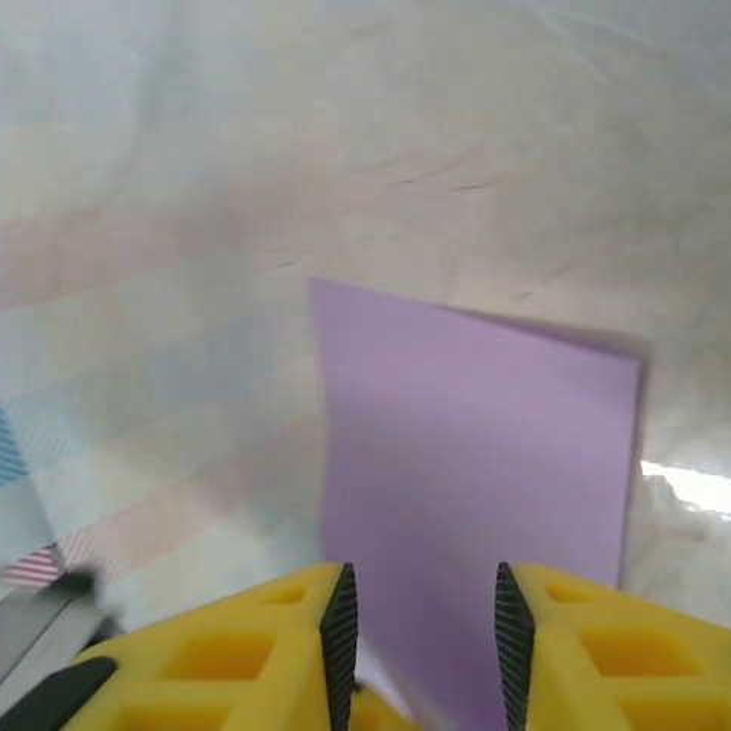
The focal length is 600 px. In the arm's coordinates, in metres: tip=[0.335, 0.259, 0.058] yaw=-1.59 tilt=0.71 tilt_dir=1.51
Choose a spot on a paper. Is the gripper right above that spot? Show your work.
Paper: pixel (482, 434)
Where the gripper would land: (580, 453)
Error right in the picture ≈ -0.026 m
Error up in the picture ≈ -0.005 m, ignoring height (the point only appears above the landing spot because of the viewpoint)
Picture right, in the arm's axes = (cos(yaw), sin(yaw)) = (cos(-1.59), sin(-1.59)) = (-0.019, -1.000)
Picture up, in the arm's axes = (-sin(yaw), cos(yaw)) = (1.000, -0.019)
Move = error right · picture right + error up · picture up = -0.026 · (-0.019, -1.000) + (-0.005) · (1.000, -0.019) = (-0.005, 0.026) m
Target = tip + move = (0.335, 0.259) + (-0.005, 0.026) = (0.330, 0.285) m
Length of the move = √((-0.005)² + 0.026²) = 0.026 m
Lined up (within 0.02 m)? 0.026 ≥ 0.02, so no
